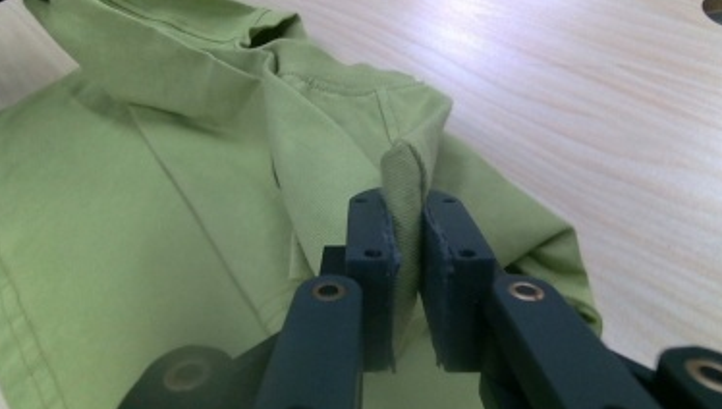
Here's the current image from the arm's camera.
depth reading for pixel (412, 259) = 3.8 in
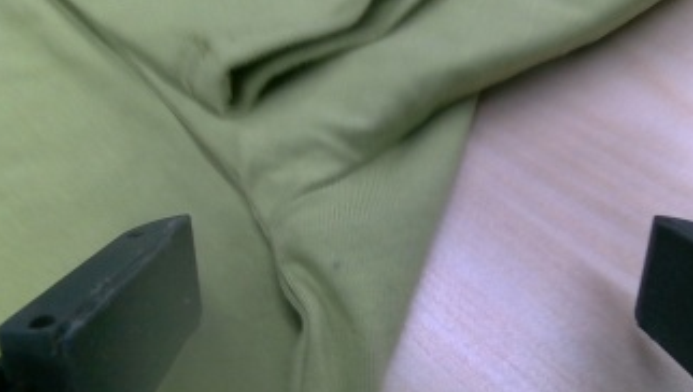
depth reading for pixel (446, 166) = 4.6 in
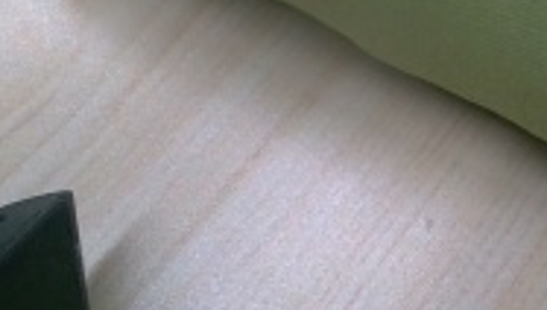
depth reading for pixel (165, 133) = 4.5 in
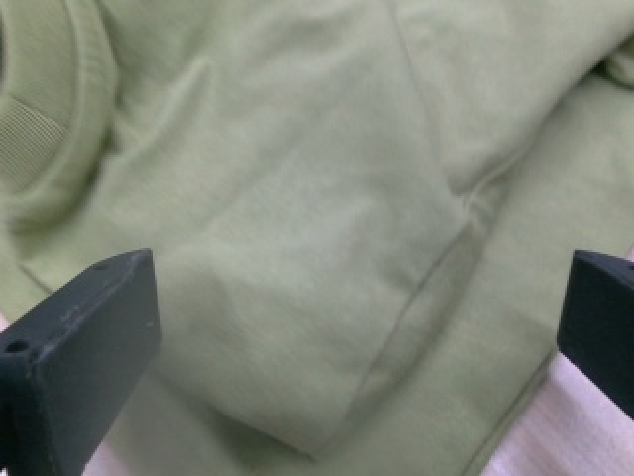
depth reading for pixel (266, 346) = 3.3 in
